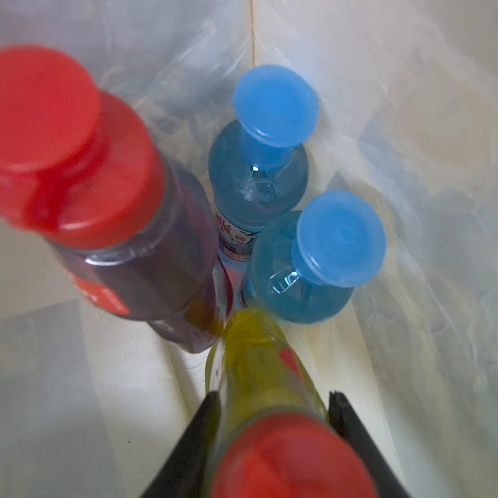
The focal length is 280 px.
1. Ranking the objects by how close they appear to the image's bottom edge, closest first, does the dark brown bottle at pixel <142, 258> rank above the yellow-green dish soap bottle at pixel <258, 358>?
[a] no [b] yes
a
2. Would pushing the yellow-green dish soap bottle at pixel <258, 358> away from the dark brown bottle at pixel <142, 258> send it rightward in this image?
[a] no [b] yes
b
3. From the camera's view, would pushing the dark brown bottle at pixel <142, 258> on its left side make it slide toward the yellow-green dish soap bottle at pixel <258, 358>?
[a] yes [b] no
a
